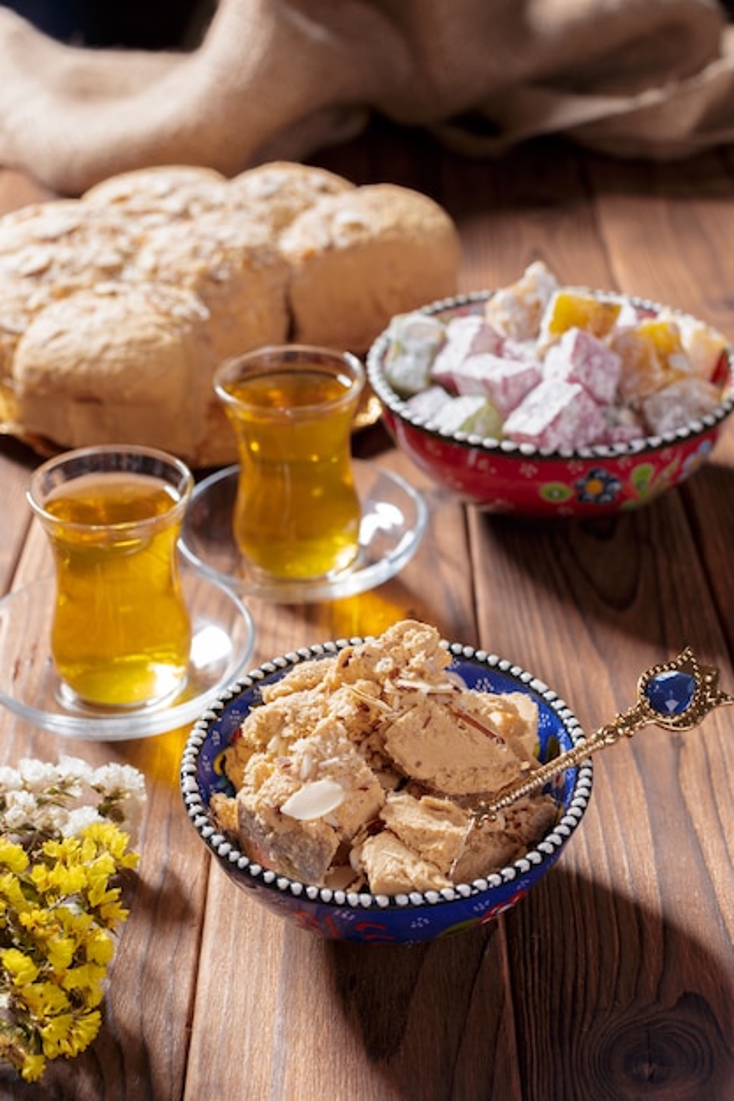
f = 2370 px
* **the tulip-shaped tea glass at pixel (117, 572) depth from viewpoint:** 790 millimetres
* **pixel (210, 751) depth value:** 716 millimetres
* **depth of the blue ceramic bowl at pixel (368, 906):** 657 millimetres
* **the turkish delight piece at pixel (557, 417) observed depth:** 854 millimetres
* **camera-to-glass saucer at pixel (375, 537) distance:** 897 millimetres
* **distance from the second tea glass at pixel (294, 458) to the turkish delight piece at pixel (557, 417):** 96 millimetres
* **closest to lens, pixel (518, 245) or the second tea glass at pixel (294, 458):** the second tea glass at pixel (294, 458)
